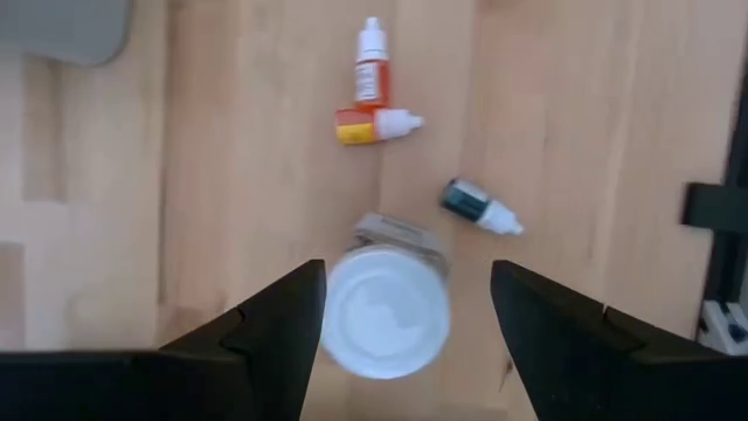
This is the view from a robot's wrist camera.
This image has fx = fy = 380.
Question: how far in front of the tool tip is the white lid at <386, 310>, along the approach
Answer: 1.4 cm

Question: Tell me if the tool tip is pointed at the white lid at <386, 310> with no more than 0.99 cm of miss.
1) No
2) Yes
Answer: 1

